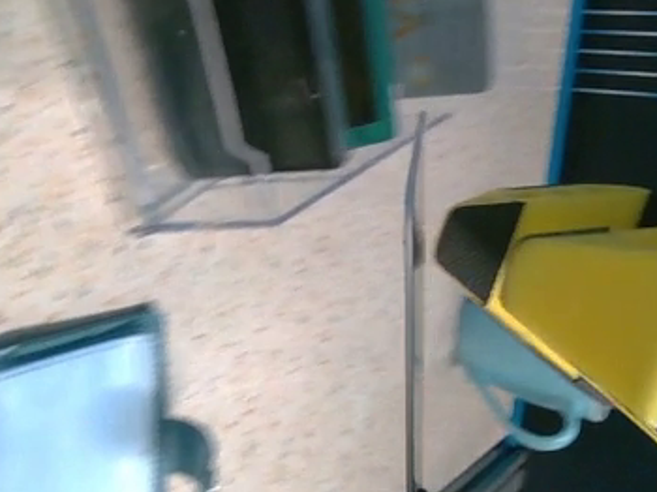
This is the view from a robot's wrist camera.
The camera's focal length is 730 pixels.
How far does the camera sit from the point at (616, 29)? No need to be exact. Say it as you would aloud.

Sixty-seven centimetres.

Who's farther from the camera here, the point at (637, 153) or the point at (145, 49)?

The point at (637, 153).

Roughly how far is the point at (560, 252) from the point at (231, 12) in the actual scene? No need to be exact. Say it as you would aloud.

Twelve centimetres.

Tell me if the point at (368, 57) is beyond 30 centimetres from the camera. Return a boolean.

False

